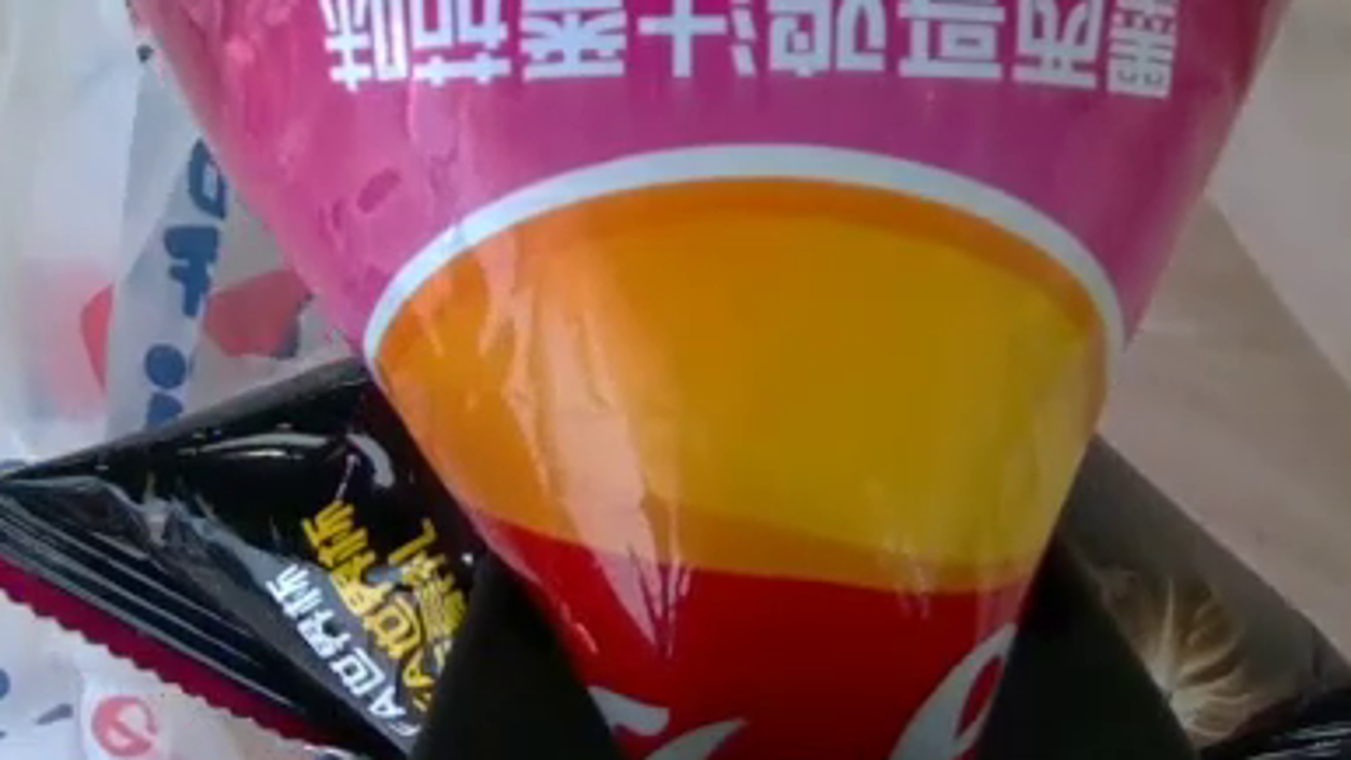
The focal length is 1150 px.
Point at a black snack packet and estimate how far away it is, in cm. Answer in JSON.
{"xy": [243, 548], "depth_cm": 11.3}
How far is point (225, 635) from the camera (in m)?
0.12
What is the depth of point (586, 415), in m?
0.06
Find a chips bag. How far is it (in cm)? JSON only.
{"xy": [712, 26], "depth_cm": 5.8}
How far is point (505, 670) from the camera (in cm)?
7.5
